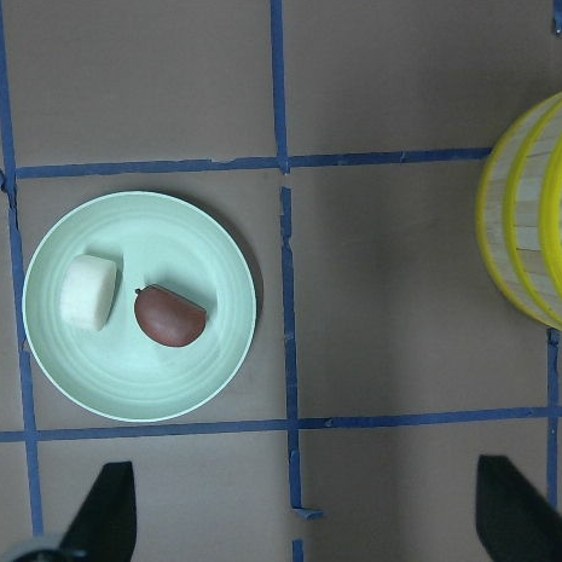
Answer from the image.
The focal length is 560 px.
How far is the pale green plate @ (127, 377) beyond where the jaws currently end, along the gripper axis, in centimeters?
Answer: 34 centimetres.
Could you tell me how far to the left or right the pale green plate @ (127, 377) is from the fingers, in centimeters?
Answer: 13 centimetres left.
